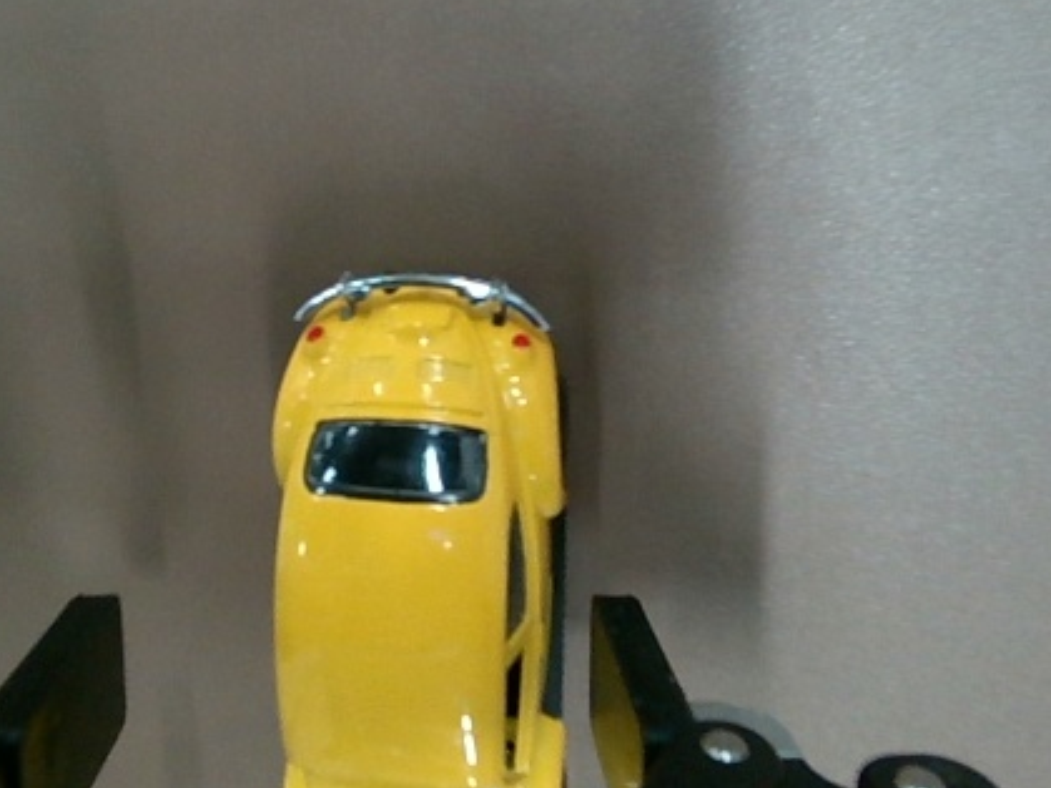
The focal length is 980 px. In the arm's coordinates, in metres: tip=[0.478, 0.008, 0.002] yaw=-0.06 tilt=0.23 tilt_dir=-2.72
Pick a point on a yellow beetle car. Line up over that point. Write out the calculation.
Yellow beetle car: pixel (415, 591)
Going straight down, the gripper lands at: (355, 629)
Gap right in the picture ≈ 0.016 m
Gap up in the picture ≈ 0.021 m
Picture right, in the arm's axes = (cos(yaw), sin(yaw)) = (cos(-0.06), sin(-0.06)) = (0.998, -0.060)
Picture up, in the arm's axes = (-sin(yaw), cos(yaw)) = (0.060, 0.998)
Move = gap right * picture right + gap up * picture up = 0.016 * (0.998, -0.060) + 0.021 * (0.060, 0.998) = (0.017, 0.020) m
Target = tip + move = (0.478, 0.008) + (0.017, 0.020) = (0.495, 0.028) m
Distance to move = sqrt(0.017^2 + 0.020^2) = 0.026 m
Already lined up (within 0.02 m)? 0.026 >= 0.02, so no
